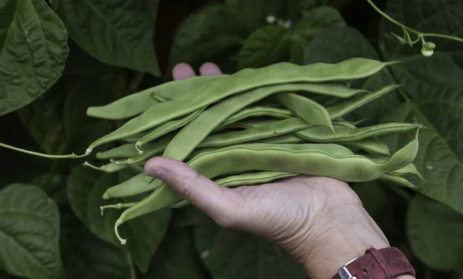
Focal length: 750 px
the green bean at (241, 85) long side: 209 millimetres
dist the bean plant leaf at (104, 224) to the green bean at (241, 85): 157 millimetres
